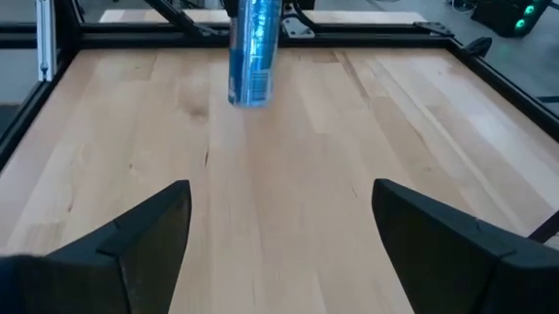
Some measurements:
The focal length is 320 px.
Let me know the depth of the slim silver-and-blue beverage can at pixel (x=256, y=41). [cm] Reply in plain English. That's 33.6 centimetres.
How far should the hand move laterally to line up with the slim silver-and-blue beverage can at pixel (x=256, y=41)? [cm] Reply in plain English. 0.4 centimetres left, approximately.
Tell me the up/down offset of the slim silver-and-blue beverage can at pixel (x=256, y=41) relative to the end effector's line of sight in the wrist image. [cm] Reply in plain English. Roughly 3.8 centimetres up.
